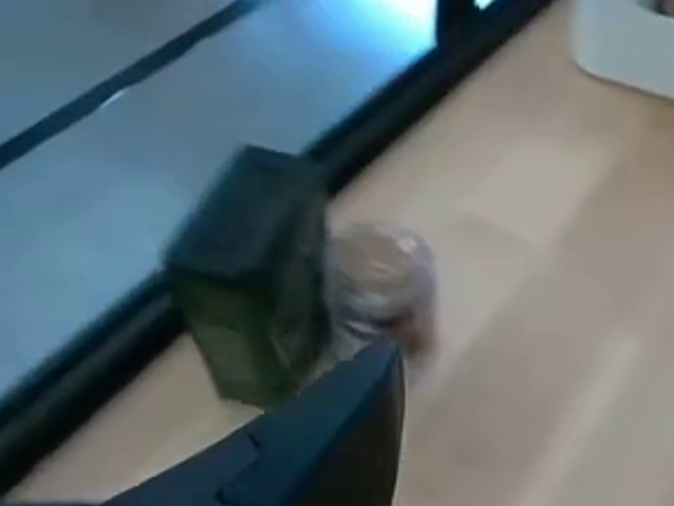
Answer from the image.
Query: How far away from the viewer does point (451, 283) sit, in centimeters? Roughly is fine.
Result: about 32 centimeters
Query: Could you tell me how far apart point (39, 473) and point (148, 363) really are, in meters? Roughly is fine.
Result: about 0.05 meters
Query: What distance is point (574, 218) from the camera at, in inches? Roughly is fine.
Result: about 13 inches
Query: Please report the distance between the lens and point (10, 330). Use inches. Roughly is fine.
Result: about 55 inches
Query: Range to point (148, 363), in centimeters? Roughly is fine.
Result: about 31 centimeters
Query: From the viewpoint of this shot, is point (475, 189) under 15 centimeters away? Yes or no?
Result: no
